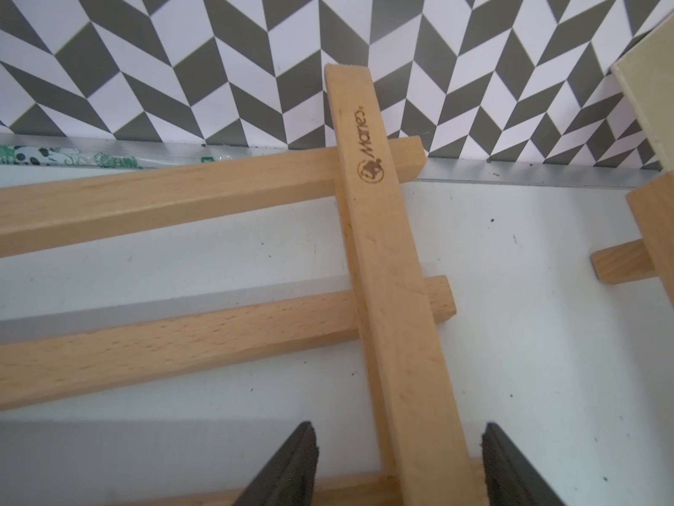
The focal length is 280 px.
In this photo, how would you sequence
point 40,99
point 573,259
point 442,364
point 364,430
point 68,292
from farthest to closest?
point 40,99, point 573,259, point 68,292, point 364,430, point 442,364

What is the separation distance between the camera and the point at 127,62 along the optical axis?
0.190 meters

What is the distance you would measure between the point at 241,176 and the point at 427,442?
155mm

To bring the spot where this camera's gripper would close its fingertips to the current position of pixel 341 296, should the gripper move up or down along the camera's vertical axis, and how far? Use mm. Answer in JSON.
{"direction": "up", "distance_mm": 33}

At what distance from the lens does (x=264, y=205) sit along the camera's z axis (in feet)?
0.593

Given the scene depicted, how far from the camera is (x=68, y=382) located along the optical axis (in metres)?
0.124

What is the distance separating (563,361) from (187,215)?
0.222 meters

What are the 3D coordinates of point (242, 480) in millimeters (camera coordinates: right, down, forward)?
(-37, 86, 117)

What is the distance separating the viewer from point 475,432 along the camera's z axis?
125 millimetres

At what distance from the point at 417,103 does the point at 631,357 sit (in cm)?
20.4

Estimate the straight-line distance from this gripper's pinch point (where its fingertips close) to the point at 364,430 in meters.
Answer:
0.040

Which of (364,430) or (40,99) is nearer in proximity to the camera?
(364,430)

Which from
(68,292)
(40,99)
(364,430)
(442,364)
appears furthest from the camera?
(40,99)

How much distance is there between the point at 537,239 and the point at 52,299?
27.4 centimetres

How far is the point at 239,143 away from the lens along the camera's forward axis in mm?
229

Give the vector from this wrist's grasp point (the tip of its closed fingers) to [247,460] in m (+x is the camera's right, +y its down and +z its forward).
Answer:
(-0.050, 0.027, 0.028)

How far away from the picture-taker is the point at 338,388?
0.133 m

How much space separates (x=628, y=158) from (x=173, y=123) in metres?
0.388

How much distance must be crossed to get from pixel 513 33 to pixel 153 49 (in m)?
0.215

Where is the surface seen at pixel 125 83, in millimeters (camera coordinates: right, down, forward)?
(-128, -97, 199)

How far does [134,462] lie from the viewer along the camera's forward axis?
0.395ft

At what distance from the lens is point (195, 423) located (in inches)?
4.96

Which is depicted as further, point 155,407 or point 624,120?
point 624,120

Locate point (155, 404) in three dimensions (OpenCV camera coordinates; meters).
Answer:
(-0.075, 0.060, 0.129)

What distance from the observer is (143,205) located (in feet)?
0.518

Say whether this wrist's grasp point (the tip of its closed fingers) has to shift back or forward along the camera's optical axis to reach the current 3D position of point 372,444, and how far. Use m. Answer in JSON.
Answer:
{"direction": "forward", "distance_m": 0.031}
